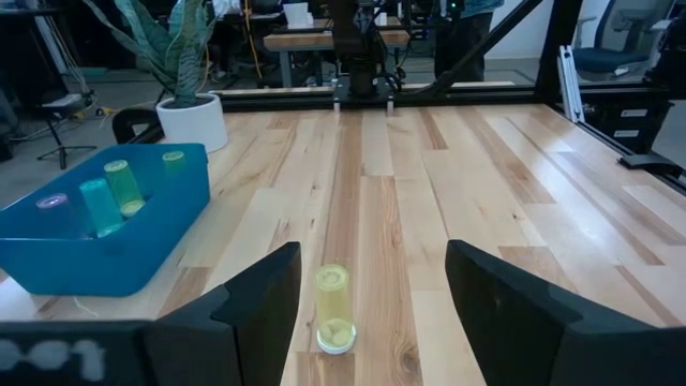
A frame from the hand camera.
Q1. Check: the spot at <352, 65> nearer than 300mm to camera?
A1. No

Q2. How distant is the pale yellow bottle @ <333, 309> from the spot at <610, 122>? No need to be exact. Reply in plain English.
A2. approx 794mm

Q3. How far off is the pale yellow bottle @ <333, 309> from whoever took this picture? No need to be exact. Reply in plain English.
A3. Roughly 225mm from the viewpoint.

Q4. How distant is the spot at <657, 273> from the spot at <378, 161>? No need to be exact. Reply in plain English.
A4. Somewhere around 328mm.

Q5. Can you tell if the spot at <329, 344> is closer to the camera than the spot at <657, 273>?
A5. Yes

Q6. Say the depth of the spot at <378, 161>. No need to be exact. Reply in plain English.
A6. Roughly 508mm from the viewpoint.

